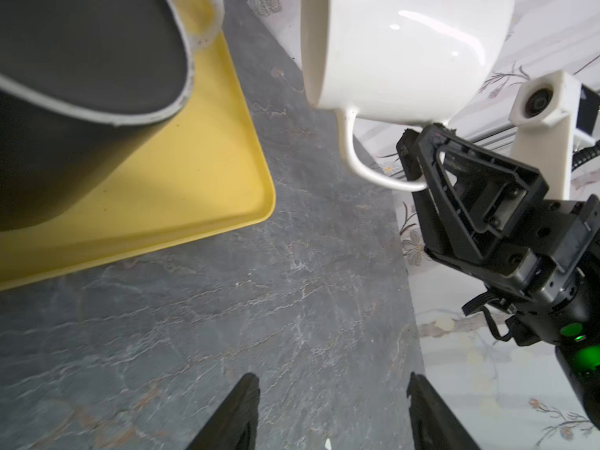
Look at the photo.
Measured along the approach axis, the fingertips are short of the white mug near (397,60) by 7.7 cm.
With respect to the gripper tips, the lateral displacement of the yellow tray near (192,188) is 10.6 cm to the left.
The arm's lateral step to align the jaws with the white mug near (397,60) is 2.9 cm to the right.
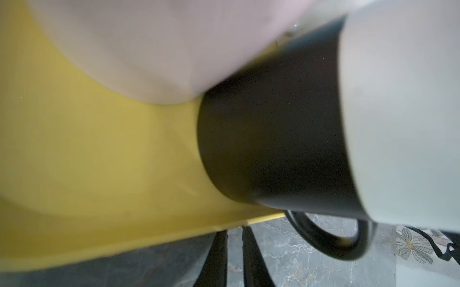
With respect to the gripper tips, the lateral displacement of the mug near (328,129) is 2.6 cm to the right.
